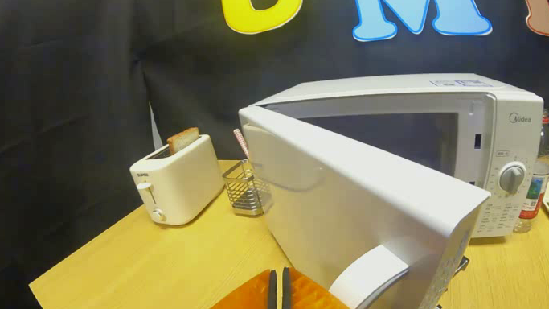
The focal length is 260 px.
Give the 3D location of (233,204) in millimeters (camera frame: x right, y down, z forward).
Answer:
(-86, 120, 537)

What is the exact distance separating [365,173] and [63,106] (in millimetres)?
984

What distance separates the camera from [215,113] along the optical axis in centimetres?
87.5

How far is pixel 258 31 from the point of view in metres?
0.694

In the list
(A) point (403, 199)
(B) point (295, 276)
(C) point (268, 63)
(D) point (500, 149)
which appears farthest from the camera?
(C) point (268, 63)

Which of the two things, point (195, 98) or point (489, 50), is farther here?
point (195, 98)

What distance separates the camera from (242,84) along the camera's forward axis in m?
0.788

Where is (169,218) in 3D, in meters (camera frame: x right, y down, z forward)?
(-0.226, 0.154, 0.517)

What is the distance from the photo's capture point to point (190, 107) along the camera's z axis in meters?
0.906

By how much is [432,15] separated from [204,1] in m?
0.686

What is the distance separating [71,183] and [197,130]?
1.873 feet

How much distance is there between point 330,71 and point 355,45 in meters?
0.106

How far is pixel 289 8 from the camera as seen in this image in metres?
0.623

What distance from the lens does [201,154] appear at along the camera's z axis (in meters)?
0.602

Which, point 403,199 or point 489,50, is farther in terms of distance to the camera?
point 489,50

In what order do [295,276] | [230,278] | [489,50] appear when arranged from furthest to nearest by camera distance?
[489,50]
[230,278]
[295,276]

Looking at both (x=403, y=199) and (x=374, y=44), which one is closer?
(x=403, y=199)

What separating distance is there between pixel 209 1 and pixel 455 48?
0.740 meters

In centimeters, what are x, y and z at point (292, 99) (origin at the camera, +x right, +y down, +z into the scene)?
(2.3, -8.4, 34.3)

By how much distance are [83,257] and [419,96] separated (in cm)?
73.1

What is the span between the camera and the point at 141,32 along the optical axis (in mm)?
851

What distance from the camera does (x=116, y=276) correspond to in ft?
1.258

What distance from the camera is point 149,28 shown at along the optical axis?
83.4cm
